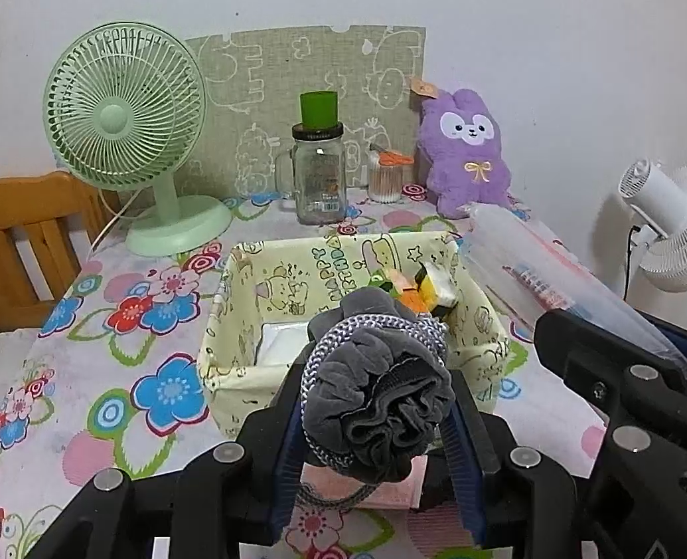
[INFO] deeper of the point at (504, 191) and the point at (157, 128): point at (504, 191)
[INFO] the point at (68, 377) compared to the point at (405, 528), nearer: point at (405, 528)
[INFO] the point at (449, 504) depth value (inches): 9.8
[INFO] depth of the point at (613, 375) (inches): 3.2
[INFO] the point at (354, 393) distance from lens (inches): 3.6
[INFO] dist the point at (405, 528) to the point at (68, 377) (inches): 13.9
